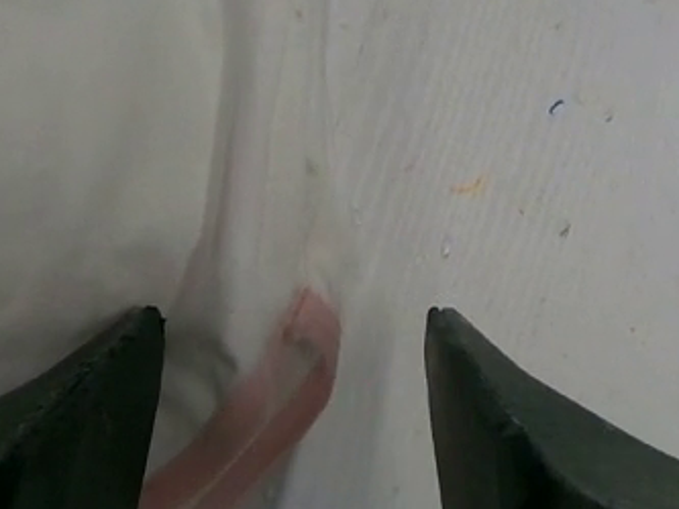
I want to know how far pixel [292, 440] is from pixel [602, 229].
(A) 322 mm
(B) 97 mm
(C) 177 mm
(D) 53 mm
(B) 97 mm
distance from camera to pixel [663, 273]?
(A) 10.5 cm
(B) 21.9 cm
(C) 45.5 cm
(B) 21.9 cm
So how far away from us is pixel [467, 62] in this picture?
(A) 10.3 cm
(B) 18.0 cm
(B) 18.0 cm
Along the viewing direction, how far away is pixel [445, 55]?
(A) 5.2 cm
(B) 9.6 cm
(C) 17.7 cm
(C) 17.7 cm
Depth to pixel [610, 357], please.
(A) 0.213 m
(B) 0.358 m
(A) 0.213 m
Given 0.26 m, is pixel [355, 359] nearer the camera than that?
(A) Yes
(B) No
(A) Yes
